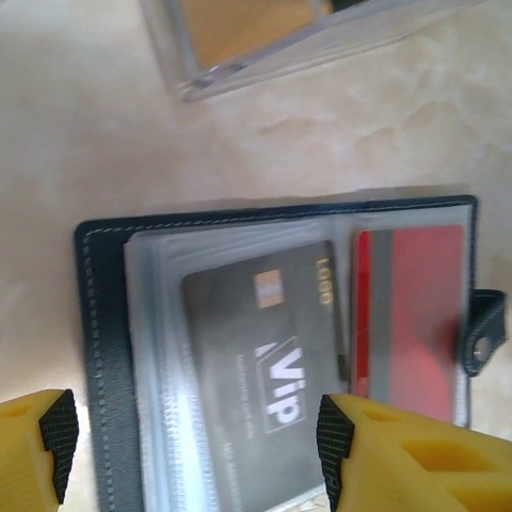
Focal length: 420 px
(1) right or left: where does the card holder @ (100, 239) have to go to get to the red credit card @ (409, 282)?
Solution: right
(2) Taking the red credit card @ (409, 282) as the fixed target, in which direction, right or left, must the dark grey credit card @ (261, 314) travel within the frame?
Solution: right
